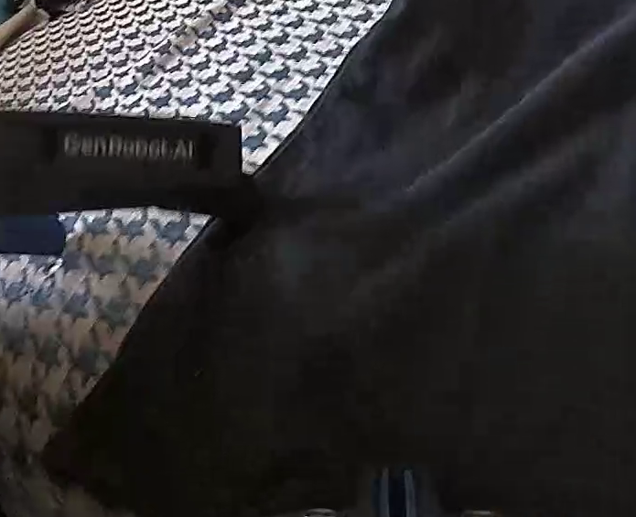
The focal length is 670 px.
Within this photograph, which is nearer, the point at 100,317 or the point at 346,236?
the point at 346,236

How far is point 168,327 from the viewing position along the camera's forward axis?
21.8 centimetres

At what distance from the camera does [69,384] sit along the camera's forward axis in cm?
23.1

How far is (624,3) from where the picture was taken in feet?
0.990

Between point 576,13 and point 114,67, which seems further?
point 114,67

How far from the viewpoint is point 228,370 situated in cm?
19.8

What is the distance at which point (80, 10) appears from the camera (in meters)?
0.661

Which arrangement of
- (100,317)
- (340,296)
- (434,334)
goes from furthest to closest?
1. (100,317)
2. (340,296)
3. (434,334)

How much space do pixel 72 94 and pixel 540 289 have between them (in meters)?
0.401

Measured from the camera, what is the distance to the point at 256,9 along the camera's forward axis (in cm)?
47.0

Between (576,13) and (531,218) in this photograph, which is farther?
(576,13)

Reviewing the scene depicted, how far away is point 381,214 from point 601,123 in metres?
0.090

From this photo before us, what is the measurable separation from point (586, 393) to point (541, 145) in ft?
0.355

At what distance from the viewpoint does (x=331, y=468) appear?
0.547 ft

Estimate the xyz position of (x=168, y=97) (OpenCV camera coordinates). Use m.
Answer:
(-0.091, -0.097, 0.399)

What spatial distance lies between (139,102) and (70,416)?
248mm

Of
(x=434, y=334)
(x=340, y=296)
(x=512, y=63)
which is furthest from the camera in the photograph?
(x=512, y=63)

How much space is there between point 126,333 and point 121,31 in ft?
1.277

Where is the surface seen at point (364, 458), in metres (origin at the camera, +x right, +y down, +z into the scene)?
(0.011, 0.050, 0.165)

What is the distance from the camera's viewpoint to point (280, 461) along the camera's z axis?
0.173 m

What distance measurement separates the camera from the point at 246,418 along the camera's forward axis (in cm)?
18.5

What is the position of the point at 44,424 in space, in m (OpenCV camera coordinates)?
(-0.097, 0.056, 0.223)

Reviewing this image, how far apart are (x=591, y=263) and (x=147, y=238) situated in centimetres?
17.8
